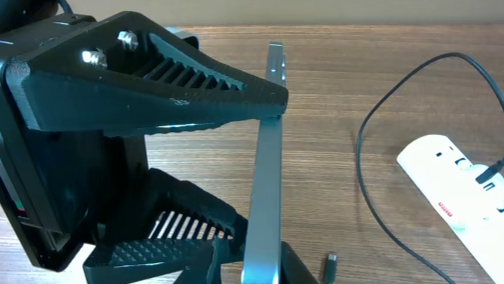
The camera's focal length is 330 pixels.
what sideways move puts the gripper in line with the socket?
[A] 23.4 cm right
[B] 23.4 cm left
A
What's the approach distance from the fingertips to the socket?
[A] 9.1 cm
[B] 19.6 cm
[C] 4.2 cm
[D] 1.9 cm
B
